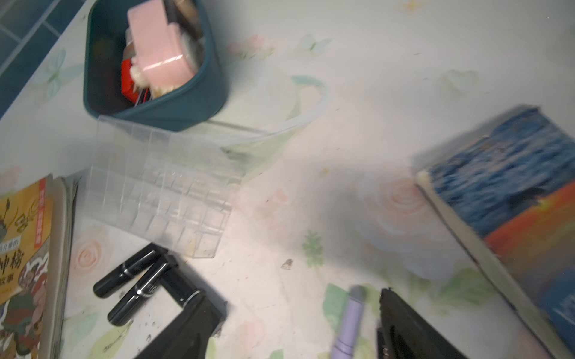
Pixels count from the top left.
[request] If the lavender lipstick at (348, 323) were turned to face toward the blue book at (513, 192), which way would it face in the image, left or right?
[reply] right
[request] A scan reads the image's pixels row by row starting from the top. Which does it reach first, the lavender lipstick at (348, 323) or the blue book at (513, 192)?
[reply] the blue book
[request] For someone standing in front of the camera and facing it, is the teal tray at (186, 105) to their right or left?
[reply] right
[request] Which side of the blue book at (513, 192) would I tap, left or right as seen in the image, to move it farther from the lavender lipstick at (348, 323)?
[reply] left
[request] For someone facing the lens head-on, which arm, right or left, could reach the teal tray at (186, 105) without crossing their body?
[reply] right
